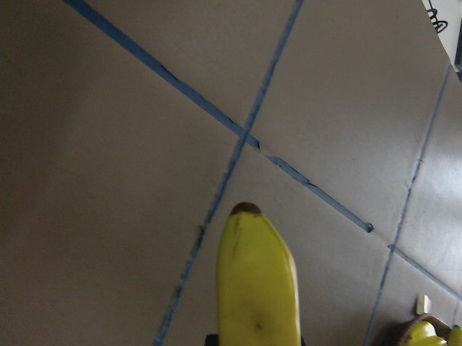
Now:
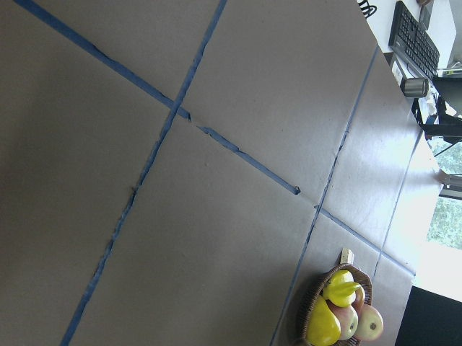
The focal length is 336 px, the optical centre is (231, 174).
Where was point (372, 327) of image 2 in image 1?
out of view
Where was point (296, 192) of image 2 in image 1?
[369, 230]
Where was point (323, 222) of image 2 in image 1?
[397, 263]
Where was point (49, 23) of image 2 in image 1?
[117, 43]
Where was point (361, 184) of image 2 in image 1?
[436, 220]
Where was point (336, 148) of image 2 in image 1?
[410, 179]
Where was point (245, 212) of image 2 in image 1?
[315, 253]
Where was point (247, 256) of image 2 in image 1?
[318, 305]
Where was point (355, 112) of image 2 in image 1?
[428, 138]
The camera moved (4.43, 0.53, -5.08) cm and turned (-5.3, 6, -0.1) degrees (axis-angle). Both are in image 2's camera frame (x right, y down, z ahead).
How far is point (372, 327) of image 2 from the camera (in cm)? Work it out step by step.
Match in image 1: out of view, so can't triangulate
Depth by eye ~ 74.9 cm
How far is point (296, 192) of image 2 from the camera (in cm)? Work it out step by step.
Match in image 1: (369, 230)
Lens distortion: small
With the camera's turn undone = (369, 230) rotated by (5.3, -6, 0.1) degrees = (328, 197)
Disparity in x = 328 - 296 = 32 px
Pixels from centre = 328 - 231 = 97 px
Depth = (focal length * move right - pixels from centre * move ahead) / disparity = (336 * 4.43 - 97 * (-5.08)) / 32 = (1488.48 - (-492.76)) / 32 = 1981.24 / 32 = 61.9 cm
